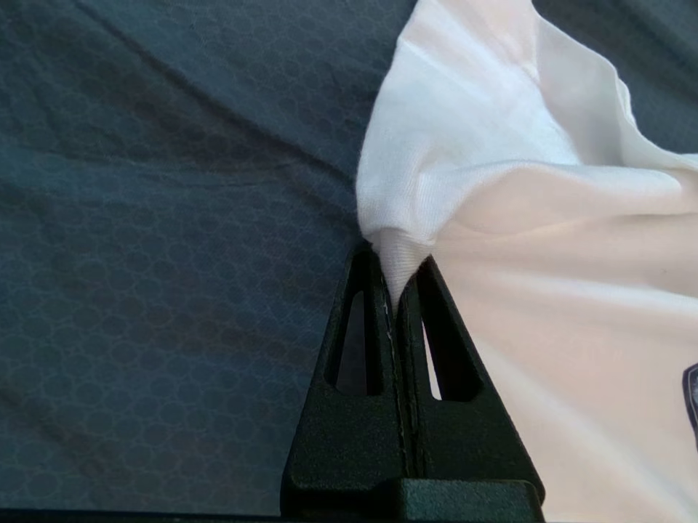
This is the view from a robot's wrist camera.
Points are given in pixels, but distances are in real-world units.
The vector from point <35, 357> to point <221, 92> has a length of 10.2 cm.
Of point <35, 357> and point <681, 140>, the more distant from the viewpoint is point <681, 140>.
Relative to the camera, point <418, 418> sits at a depth of 8.3 cm.
From where the picture was taken, point <246, 465> is about 15.4 cm away.
Point <221, 92> lies at roughly 16.4 cm from the camera.
Point <241, 64> is at a depth of 16.8 cm.
